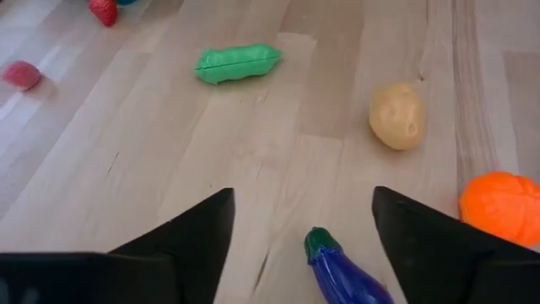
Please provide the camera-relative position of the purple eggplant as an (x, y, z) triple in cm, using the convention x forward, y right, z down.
[15.9, 4.5, 7.8]

